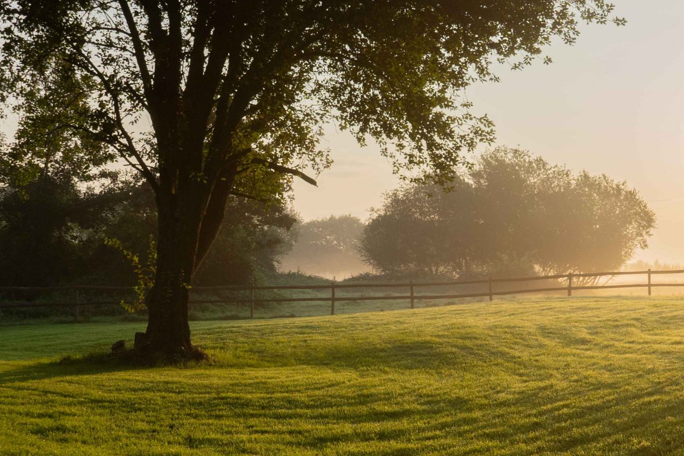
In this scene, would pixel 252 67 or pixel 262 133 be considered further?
pixel 262 133

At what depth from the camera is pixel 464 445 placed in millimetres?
9205

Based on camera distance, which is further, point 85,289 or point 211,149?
point 85,289

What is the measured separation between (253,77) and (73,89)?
610 centimetres

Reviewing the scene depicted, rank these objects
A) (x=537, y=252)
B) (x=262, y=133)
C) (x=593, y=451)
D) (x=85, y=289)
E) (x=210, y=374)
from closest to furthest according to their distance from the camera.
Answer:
(x=593, y=451)
(x=210, y=374)
(x=262, y=133)
(x=85, y=289)
(x=537, y=252)

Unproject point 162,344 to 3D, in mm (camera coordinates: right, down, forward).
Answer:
(-4196, 2747, 16784)

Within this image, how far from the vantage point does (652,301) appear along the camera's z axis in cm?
2527

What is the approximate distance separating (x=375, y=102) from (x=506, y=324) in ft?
25.6

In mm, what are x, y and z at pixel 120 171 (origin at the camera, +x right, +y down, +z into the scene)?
(-12612, -3204, 41175)

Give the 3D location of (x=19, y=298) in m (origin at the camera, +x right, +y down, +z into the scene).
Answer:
(-16.37, 3.63, 36.92)

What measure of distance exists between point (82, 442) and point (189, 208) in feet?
26.3

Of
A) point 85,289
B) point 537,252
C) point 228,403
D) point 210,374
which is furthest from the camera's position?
point 537,252

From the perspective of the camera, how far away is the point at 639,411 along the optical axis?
10.1 metres

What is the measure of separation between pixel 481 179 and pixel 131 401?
5279cm

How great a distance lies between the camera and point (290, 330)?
21.9 m

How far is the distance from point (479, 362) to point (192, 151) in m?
8.21

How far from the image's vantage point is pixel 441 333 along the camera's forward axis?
1914cm

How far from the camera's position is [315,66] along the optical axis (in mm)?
17541

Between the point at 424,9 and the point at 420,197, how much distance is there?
48.8 meters

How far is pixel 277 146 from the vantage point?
63.3 ft

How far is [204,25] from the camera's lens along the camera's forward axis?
53.6 feet

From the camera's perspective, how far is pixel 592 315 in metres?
21.5

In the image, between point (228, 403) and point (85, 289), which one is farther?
point (85, 289)
